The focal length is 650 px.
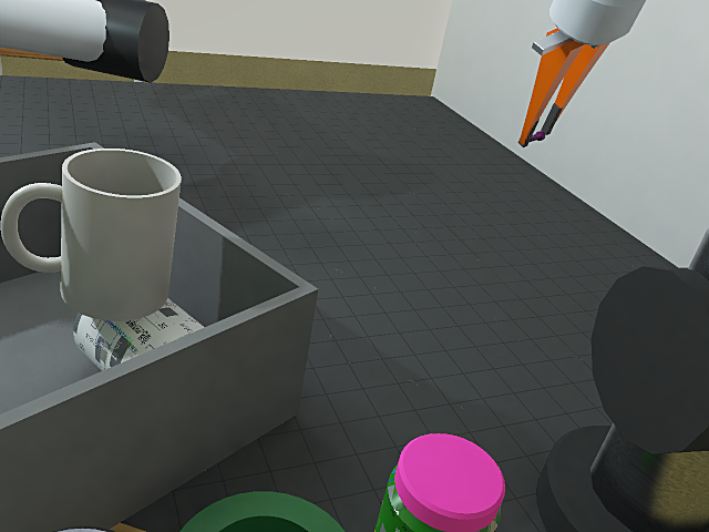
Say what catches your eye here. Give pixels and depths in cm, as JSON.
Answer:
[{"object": "mug", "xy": [108, 232], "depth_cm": 42.3}]

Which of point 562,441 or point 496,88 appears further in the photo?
point 496,88

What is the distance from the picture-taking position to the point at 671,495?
41.0 cm

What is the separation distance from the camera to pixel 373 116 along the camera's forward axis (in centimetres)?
123.0

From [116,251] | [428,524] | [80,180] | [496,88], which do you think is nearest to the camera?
[428,524]

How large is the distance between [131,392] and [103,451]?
1.54 inches

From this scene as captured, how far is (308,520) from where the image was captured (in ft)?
1.346

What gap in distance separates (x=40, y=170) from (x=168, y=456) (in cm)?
30.6

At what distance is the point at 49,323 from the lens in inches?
22.18

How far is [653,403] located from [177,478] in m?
0.305

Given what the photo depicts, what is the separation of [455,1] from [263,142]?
574 mm

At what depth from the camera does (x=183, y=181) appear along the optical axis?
0.858 metres

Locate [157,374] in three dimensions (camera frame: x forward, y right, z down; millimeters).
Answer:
(377, -114, 62)

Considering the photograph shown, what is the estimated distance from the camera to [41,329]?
55.4 cm

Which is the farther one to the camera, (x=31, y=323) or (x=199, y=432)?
(x=31, y=323)

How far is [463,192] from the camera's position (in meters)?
0.984

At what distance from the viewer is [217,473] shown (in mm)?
462

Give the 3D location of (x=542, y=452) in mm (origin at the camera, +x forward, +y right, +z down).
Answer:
(534, 154, 153)
